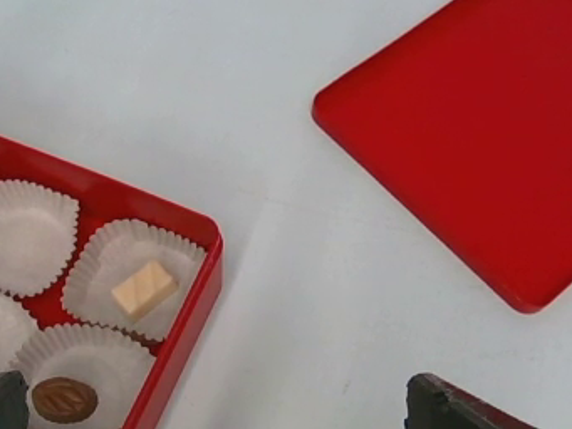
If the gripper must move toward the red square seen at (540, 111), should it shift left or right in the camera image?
right
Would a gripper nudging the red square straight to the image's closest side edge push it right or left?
right
